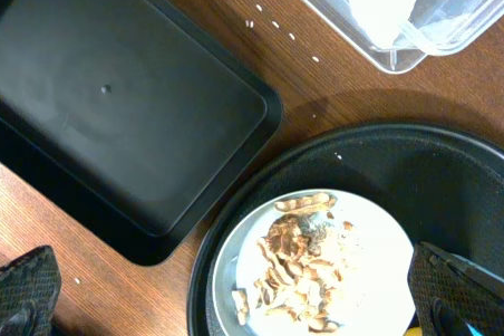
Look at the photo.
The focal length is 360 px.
Question: how much left or right till im lined up with the black tray at 51,56
Answer: That's 16.6 cm left.

Question: How far is the black tray at 51,56 beyond where the jaws currently end, along the gripper axis?
Answer: Roughly 25.0 cm ahead of the tips.

